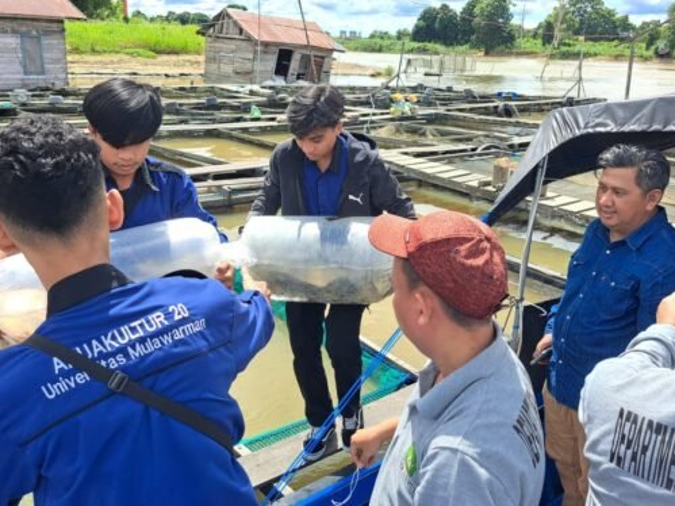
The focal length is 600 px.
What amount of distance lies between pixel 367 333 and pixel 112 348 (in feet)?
14.3

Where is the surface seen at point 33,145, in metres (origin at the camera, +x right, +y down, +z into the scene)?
(-0.62, -0.22, 1.21)

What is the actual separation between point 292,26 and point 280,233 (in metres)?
25.2

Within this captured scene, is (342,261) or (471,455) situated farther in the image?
(342,261)

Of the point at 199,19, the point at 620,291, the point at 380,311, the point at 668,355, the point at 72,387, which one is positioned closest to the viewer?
the point at 72,387

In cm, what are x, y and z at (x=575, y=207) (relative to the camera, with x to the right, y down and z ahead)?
(312, -59, 785)

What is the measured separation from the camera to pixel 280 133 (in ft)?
47.1

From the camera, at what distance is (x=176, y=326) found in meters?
1.21

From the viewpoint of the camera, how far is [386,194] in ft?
9.83

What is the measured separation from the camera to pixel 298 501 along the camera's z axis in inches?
98.6

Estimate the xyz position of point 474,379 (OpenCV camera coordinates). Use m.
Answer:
(0.28, 0.26, 1.24)

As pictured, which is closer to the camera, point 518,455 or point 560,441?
point 518,455

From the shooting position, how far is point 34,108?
14874mm

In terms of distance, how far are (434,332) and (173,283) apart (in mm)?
580

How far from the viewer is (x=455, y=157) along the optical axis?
11295 mm

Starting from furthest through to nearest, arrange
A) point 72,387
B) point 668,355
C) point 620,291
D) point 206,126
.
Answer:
point 206,126
point 620,291
point 668,355
point 72,387

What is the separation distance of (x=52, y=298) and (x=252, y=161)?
843cm

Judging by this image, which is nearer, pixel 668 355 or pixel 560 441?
pixel 668 355

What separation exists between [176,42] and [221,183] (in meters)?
38.8

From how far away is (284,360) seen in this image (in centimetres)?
474

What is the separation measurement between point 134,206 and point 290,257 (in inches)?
31.5

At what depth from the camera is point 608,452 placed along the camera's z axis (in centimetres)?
128

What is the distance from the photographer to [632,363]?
1.36 metres
